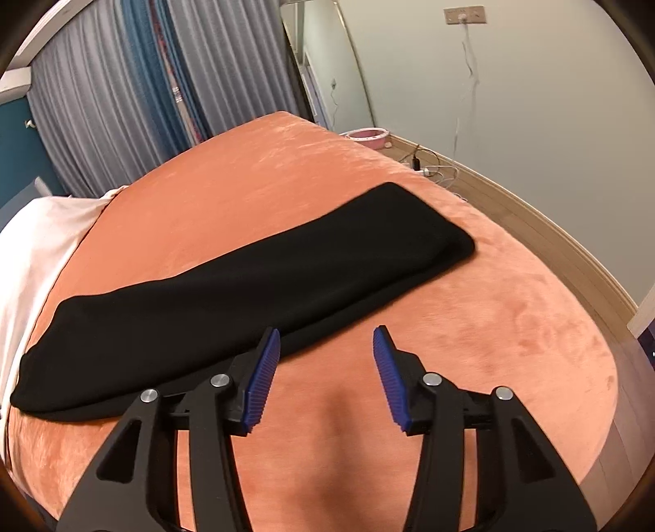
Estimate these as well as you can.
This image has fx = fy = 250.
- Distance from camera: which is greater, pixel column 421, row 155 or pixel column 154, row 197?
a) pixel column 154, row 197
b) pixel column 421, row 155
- b
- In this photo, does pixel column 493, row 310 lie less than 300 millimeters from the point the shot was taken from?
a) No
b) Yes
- b
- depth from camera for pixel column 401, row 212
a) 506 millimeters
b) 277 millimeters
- b
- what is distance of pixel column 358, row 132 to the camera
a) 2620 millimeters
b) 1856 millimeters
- b
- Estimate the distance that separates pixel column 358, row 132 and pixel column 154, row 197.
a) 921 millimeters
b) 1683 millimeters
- b
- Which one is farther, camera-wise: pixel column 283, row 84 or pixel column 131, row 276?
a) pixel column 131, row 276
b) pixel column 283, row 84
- b
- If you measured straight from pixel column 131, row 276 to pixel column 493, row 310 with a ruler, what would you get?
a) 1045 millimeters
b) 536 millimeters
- b
